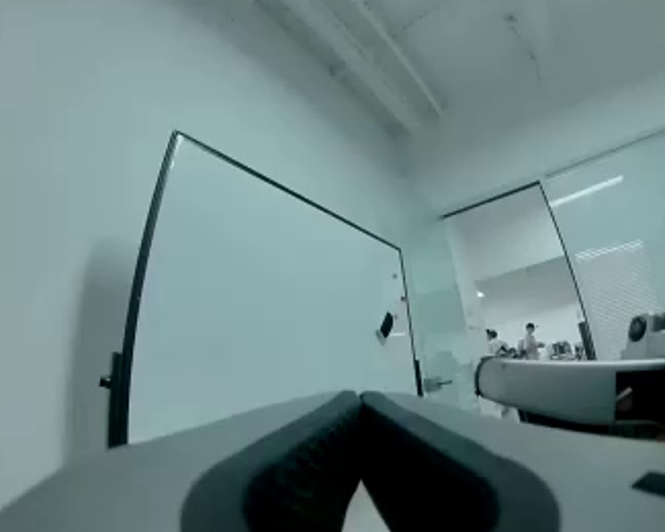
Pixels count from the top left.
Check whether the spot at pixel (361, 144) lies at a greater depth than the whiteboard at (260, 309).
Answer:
Yes
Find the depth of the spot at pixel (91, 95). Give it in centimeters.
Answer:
80 cm
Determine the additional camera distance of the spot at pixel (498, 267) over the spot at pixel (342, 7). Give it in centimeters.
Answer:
59 cm
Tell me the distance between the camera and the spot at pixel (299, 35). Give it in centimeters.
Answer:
190 cm
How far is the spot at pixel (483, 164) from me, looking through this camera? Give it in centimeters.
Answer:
229 cm
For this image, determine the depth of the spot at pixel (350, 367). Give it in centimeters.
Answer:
98 cm
